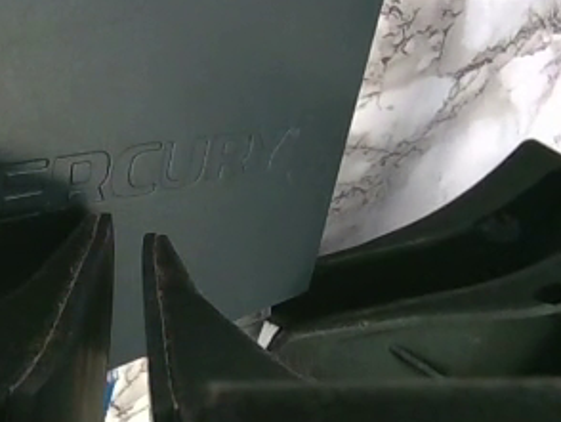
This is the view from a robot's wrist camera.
> 7 centimetres: is the surface at <71, 251> farther than that from the camera? Answer yes or no.
yes
> Taking the surface at <329, 354> as the closer one, how much farther is the surface at <348, 239> in centimetres? Number only.
7.3
> what's the gap in depth from the surface at <416, 350> to the surface at <409, 12>
(in centimetres) Number only.
3.7
> How far are the surface at <71, 251> and the surface at <342, 58> from each other in centimetres? Number only.
9.7
> Please determine how far apart the surface at <348, 239> and the surface at <207, 232> are. (in centimetres) Number only.
12.7
